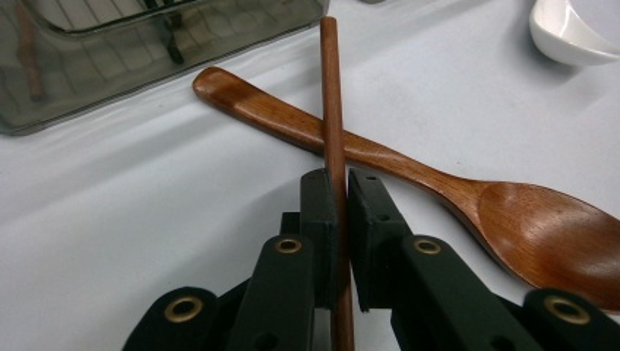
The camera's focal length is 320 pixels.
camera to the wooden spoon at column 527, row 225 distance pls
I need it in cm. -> 11.5 cm
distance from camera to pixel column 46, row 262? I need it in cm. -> 9.8 cm
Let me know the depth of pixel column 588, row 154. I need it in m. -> 0.149 m
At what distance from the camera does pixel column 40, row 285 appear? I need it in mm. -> 95 mm
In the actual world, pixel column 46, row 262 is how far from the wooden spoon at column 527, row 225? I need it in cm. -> 16.2 cm
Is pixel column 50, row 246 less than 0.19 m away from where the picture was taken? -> yep
